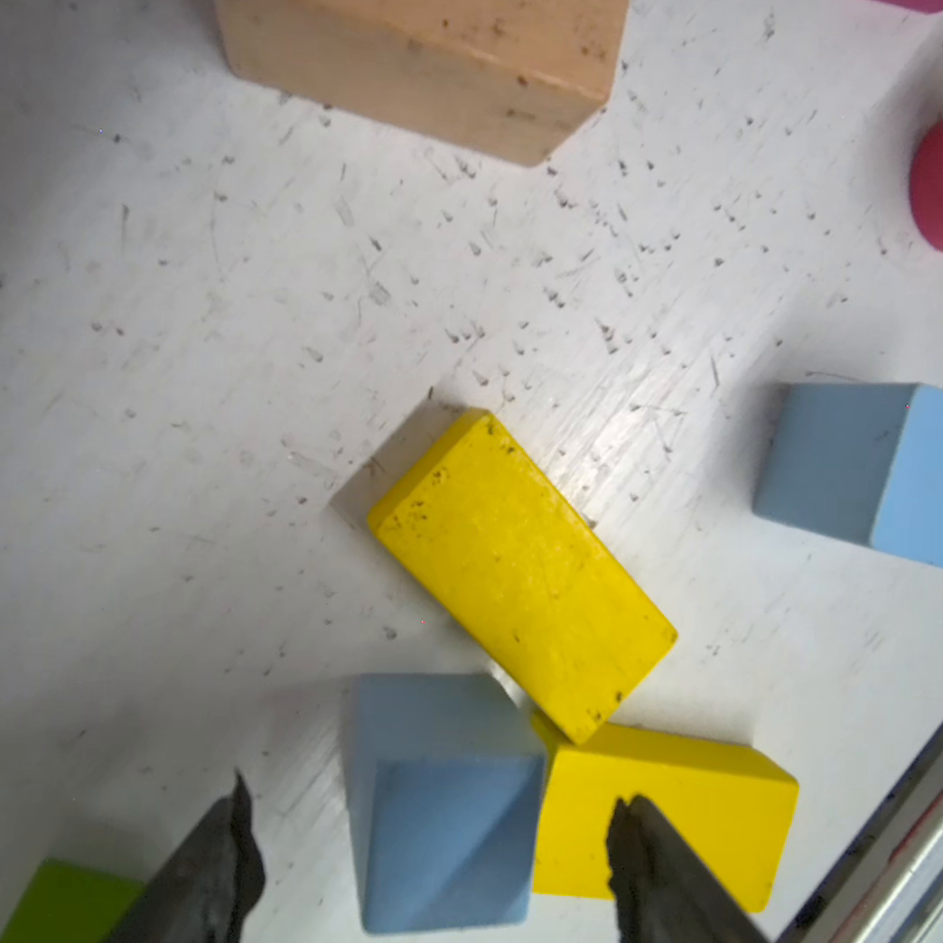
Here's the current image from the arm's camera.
Keeping the gripper fixed, to line up with it the green cube located at (74, 903) would have to be pushed in this view to the right.
If the green cube located at (74, 903) were picked up and set down at the blue block located at (893, 466), it would have traveled across the image to the right.
Sliding the blue block located at (893, 466) over to the green cube located at (74, 903) would move it in the image in this vertical direction: down.
